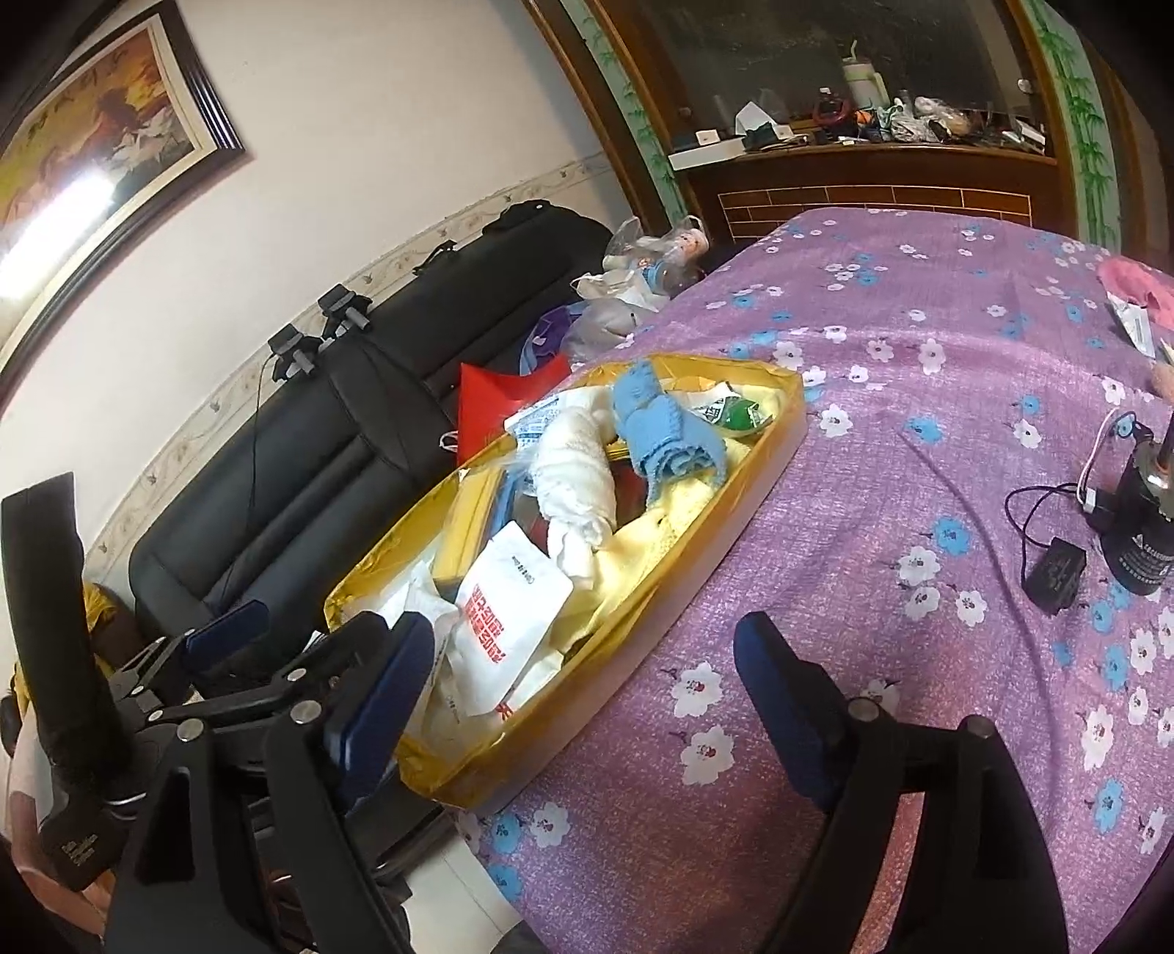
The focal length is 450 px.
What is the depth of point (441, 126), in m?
1.113
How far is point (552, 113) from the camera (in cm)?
133.1
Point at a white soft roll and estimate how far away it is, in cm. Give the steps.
Location: (569, 472)
Opposite edges: (539, 506), (614, 489)
Size in the image = √((614 - 539)² + (506 - 489)²) = 77 px
Actual size ≈ 3.7 cm
Depth = focal length · actual size / size in the image = 450 · 3.7 / 77 = 21.6 cm
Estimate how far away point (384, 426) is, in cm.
104.1
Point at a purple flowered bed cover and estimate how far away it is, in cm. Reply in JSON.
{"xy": [960, 352], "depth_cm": 22.8}
